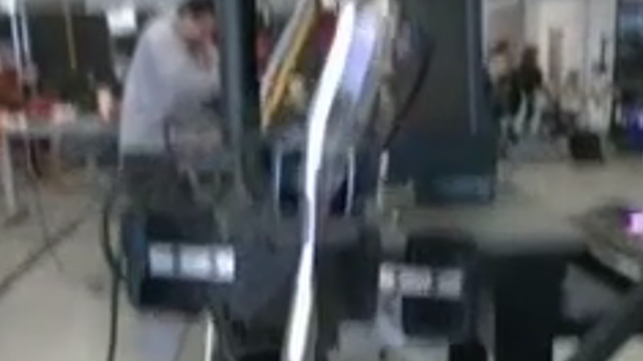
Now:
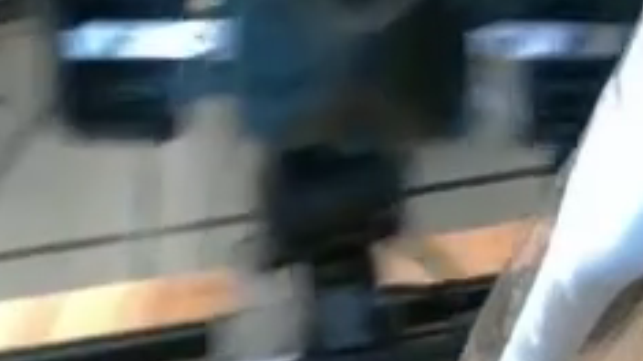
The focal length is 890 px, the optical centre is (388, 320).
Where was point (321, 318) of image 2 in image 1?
out of view
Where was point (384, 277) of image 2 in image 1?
out of view
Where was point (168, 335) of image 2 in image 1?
out of view
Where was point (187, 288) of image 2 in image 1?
out of view
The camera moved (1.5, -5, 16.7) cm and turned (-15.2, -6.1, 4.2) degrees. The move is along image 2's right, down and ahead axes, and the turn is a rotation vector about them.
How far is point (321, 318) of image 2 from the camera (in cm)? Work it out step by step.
Match in image 1: out of view, so can't triangulate
Depth by eye ≈ 53.4 cm
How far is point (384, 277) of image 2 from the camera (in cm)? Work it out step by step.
Match in image 1: out of view, so can't triangulate
Depth by eye ≈ 53.5 cm
